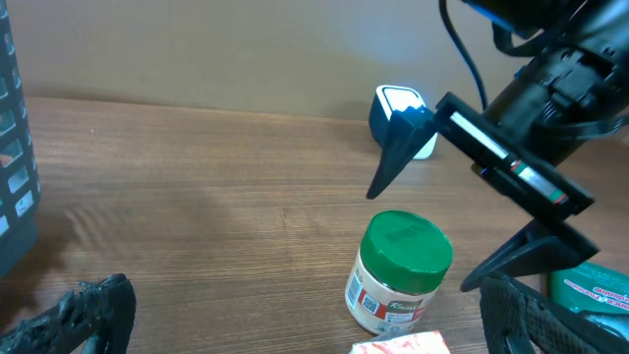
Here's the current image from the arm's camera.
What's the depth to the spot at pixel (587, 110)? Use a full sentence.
In camera coordinates, the spot at pixel (587, 110) has a depth of 6.9 in.
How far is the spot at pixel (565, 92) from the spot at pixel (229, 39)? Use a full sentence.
A straight line from the spot at pixel (565, 92) to the spot at pixel (229, 39) would be 19.2 in long.
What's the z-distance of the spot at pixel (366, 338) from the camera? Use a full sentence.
The spot at pixel (366, 338) appears at a camera distance of 10.2 in.
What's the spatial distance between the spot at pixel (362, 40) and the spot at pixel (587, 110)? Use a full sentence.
The real-world distance between the spot at pixel (362, 40) and the spot at pixel (587, 110) is approximately 17.8 in.
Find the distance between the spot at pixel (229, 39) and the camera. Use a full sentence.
The camera sees the spot at pixel (229, 39) at a depth of 20.8 in.
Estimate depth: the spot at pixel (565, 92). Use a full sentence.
The spot at pixel (565, 92) appears at a camera distance of 6.9 in.
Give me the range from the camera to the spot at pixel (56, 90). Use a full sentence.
The distance from the camera to the spot at pixel (56, 90) is 20.5 in.
